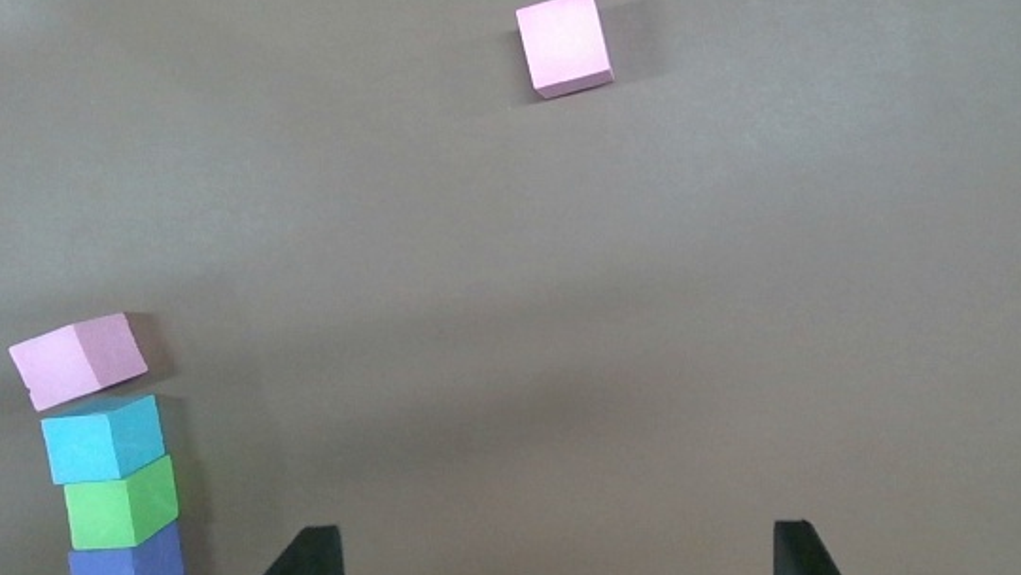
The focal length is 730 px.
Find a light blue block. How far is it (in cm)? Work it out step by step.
Location: (106, 437)
Edges: (97, 399), (110, 480)
Apparent span = sqrt((110 - 97)^2 + (480 - 399)^2) = 82 px
Real span: about 7.1 cm
Distance from the camera = focal length * real span / apparent span = 730 * 7.1 / 82 = 63.2 cm
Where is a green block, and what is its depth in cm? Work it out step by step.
Location: (110, 513)
Edges: (115, 480), (134, 545)
Apparent span = sqrt((134 - 115)^2 + (545 - 480)^2) = 68 px
Real span: about 6.0 cm
Distance from the camera = focal length * real span / apparent span = 730 * 6.0 / 68 = 64.4 cm
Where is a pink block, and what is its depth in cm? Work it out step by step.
Location: (560, 27)
Edges: (553, 0), (576, 90)
Apparent span = sqrt((576 - 553)^2 + (90 - 0)^2) = 93 px
Real span: about 6.9 cm
Distance from the camera = focal length * real span / apparent span = 730 * 6.9 / 93 = 54.2 cm
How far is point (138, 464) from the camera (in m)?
0.646
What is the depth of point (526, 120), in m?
0.619
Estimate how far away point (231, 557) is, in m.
0.690
